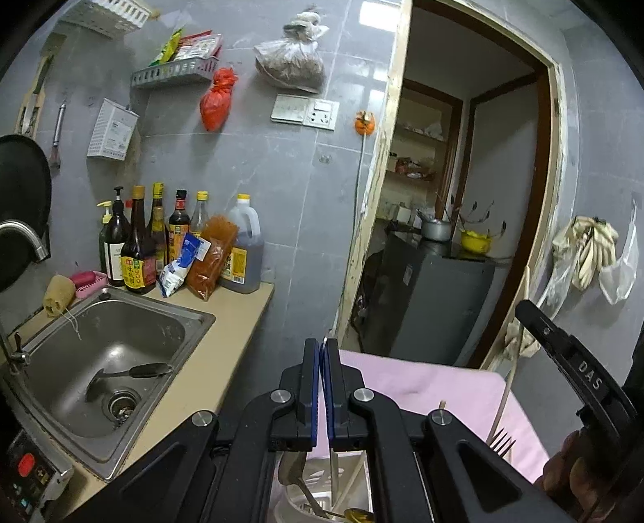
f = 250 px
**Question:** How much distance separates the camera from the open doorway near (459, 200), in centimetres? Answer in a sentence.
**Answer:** The camera is separated from the open doorway near (459, 200) by 169.6 centimetres.

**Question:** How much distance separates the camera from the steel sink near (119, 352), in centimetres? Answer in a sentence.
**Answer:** The camera is separated from the steel sink near (119, 352) by 46.1 centimetres.

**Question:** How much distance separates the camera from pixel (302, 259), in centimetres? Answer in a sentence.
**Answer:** The camera is separated from pixel (302, 259) by 72.4 centimetres.

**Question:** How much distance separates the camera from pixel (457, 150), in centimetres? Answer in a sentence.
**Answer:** The camera is separated from pixel (457, 150) by 168.8 centimetres.

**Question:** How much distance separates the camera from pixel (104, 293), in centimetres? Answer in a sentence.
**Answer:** The camera is separated from pixel (104, 293) by 46.9 centimetres.

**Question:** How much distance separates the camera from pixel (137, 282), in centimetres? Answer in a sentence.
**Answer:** The camera is separated from pixel (137, 282) by 50.1 centimetres.

